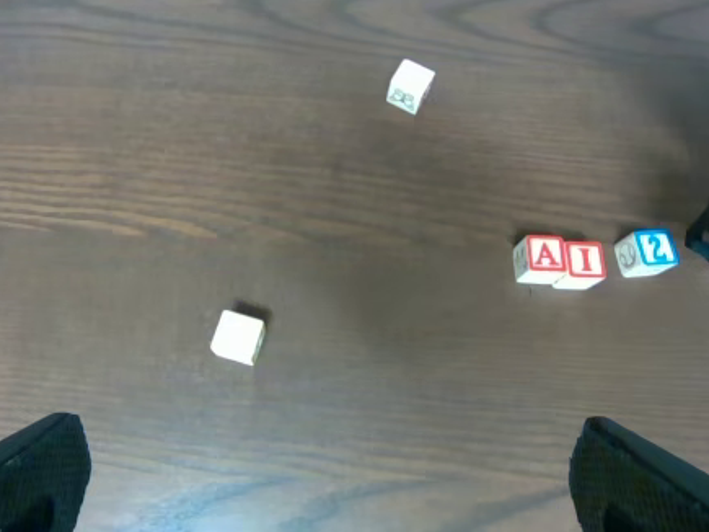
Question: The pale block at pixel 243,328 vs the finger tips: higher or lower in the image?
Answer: Higher

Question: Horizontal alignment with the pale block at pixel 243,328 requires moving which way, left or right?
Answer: Left

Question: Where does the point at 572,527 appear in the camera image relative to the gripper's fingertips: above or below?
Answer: Below

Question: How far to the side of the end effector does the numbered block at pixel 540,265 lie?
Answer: Right 16.5 centimetres

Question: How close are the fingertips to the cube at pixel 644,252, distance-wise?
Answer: Around 40.6 centimetres

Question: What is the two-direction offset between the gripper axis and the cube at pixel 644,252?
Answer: Right 25.0 centimetres, down 10.7 centimetres

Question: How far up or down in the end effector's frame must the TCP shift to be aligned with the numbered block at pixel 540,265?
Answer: Down 11.4 centimetres

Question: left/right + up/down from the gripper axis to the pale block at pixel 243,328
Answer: Left 5.9 centimetres, down 14.4 centimetres

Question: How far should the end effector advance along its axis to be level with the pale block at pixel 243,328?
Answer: Around 24.9 centimetres

